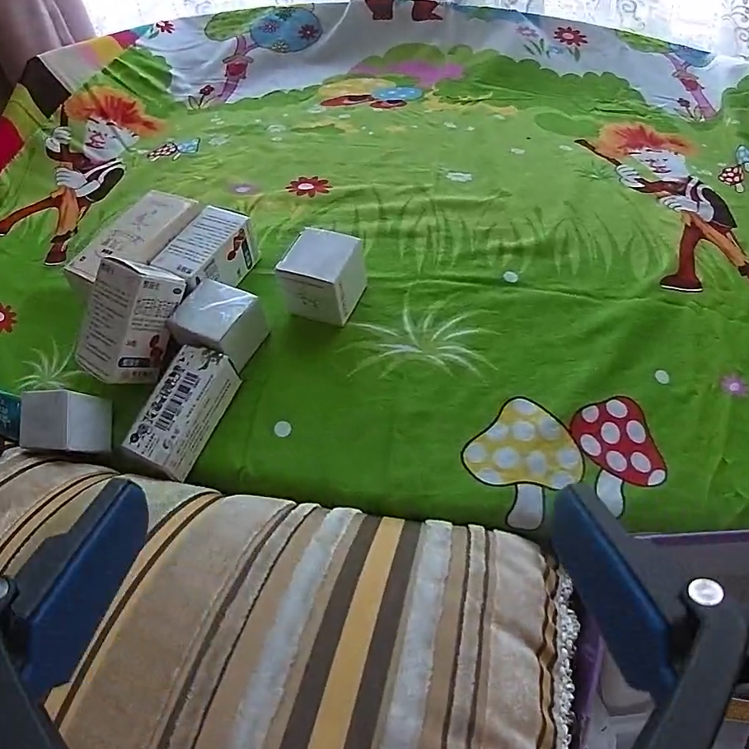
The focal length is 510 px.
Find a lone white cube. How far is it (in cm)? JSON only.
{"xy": [322, 275], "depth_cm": 29.1}
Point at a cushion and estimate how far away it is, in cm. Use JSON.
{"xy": [302, 648], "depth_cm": 14.7}
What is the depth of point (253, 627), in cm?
15.3
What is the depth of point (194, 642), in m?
0.14
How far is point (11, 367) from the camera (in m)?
0.33
